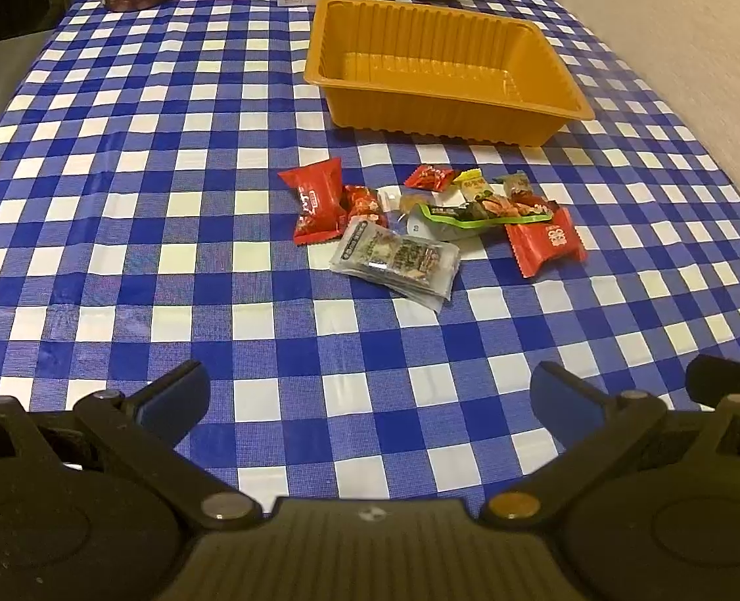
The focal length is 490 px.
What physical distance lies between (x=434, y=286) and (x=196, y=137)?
0.260 m

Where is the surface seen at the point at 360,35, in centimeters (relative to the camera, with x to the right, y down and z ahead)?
(-1.2, -30.9, 51.6)

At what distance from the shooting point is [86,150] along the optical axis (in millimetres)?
385

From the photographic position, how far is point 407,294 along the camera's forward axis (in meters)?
0.339

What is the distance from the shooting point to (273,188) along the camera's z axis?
390 mm

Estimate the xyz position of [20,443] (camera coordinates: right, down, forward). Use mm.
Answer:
(-60, 27, 67)

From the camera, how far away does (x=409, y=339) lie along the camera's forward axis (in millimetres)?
323

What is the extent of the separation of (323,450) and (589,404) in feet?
0.644

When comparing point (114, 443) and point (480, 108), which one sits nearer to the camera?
point (114, 443)

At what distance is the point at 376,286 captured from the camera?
1.135ft

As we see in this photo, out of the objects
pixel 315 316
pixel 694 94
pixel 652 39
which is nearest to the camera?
pixel 315 316

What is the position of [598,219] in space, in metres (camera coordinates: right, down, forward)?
(0.212, -0.071, 0.414)

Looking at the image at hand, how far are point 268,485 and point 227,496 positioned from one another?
21.0cm

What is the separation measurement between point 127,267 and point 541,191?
358mm

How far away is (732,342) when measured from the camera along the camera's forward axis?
34.7cm

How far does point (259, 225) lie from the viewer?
365mm

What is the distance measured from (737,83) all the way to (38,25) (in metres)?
1.152

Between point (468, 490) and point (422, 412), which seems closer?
point (468, 490)

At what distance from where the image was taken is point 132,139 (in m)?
0.401

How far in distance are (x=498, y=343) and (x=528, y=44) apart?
39.1cm

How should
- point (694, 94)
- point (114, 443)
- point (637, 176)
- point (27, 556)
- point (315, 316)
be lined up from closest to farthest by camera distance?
point (27, 556) → point (114, 443) → point (315, 316) → point (637, 176) → point (694, 94)

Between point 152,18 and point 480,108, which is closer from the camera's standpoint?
point 480,108

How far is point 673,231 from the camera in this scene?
0.417 m
